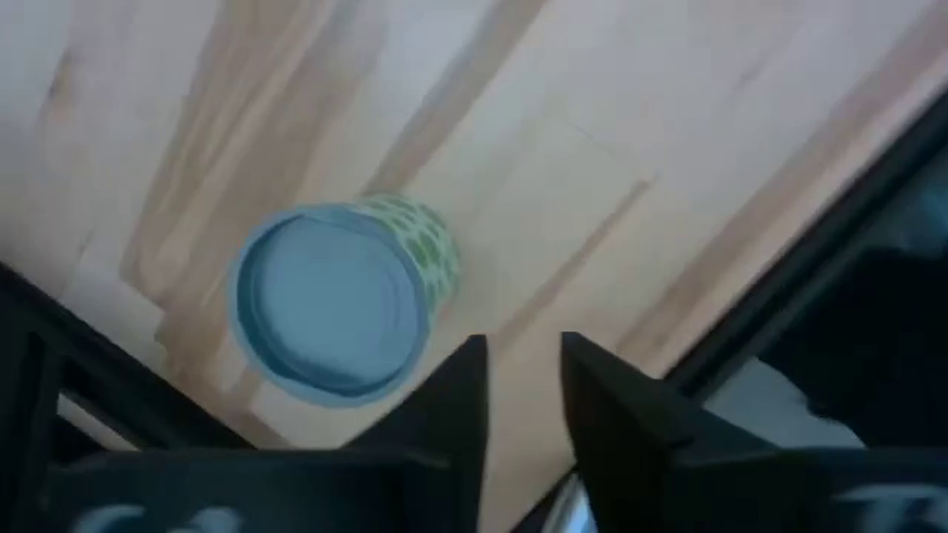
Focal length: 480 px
Relative to the end effector, the green-labelled can at pixel <339, 302> falls on the left.
In the pointing direction, the distance still to close between the jaws and the green-labelled can at pixel <339, 302> is 1.7 inches.
